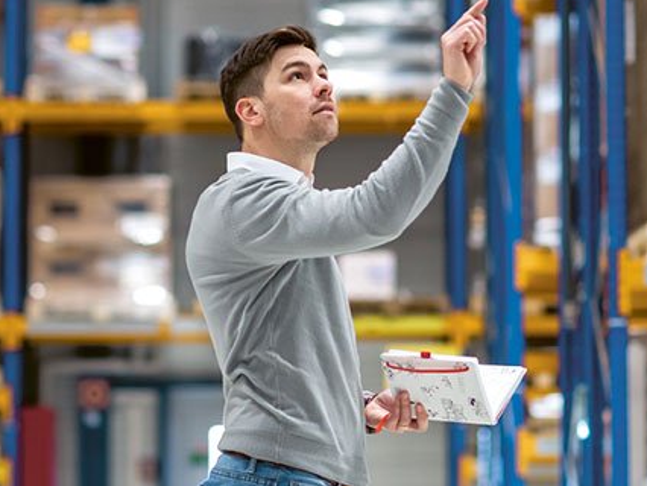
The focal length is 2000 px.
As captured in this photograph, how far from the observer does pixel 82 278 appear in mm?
13236

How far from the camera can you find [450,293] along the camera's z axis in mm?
13371

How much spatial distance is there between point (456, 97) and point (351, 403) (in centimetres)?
60

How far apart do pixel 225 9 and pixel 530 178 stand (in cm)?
288

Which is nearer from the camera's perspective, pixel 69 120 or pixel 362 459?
pixel 362 459

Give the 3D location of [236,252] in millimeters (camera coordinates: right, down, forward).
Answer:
(-153, 17, 3520)

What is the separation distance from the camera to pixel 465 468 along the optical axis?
43.2 feet

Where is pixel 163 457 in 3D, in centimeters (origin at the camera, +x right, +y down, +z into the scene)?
(-112, 150, 1398)

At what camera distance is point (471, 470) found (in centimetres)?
1311

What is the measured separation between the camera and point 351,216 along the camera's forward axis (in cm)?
335

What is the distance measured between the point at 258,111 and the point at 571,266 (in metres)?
5.27

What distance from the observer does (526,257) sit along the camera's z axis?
31.6ft

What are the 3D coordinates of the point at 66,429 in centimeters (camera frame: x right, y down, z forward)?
(-180, 130, 1399)

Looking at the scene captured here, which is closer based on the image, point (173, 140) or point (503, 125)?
point (503, 125)

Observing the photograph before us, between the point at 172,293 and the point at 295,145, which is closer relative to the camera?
the point at 295,145

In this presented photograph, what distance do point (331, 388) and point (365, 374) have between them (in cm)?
1022

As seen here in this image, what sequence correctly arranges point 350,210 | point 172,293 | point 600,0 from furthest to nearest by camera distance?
point 172,293 → point 600,0 → point 350,210

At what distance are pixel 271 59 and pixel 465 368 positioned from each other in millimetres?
650

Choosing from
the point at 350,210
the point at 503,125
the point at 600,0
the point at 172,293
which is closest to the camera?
the point at 350,210

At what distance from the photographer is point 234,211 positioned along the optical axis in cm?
351

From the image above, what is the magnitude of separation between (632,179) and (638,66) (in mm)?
456

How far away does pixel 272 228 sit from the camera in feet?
11.3

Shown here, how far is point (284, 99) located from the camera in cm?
357
